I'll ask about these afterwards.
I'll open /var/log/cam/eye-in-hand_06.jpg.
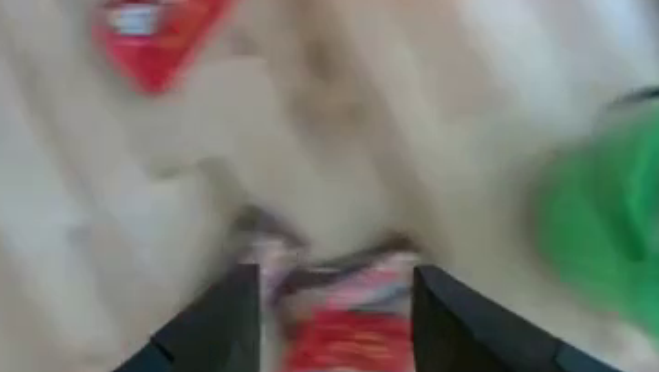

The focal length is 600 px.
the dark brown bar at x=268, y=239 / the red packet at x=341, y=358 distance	8 cm
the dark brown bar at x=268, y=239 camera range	33 cm
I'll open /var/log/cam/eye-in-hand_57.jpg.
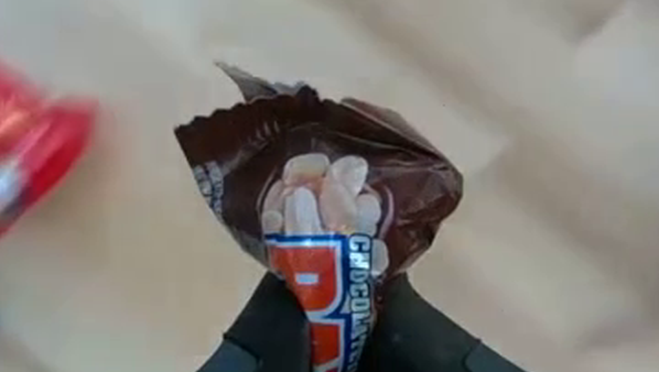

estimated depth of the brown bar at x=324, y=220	9 cm
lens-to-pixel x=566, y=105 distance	22 cm
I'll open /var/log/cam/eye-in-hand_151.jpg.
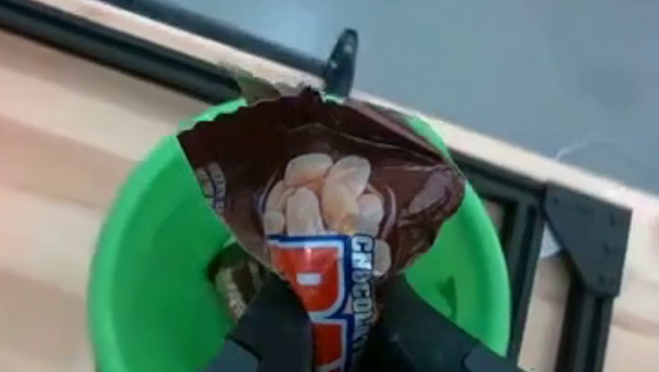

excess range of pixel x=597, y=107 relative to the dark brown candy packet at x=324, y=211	136 cm
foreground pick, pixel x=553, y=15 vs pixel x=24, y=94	pixel x=24, y=94
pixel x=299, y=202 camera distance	10 cm
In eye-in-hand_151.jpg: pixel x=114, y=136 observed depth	37 cm
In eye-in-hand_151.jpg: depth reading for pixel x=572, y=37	149 cm
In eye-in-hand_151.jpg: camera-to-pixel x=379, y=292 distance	9 cm
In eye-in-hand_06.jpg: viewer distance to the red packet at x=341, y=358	35 cm
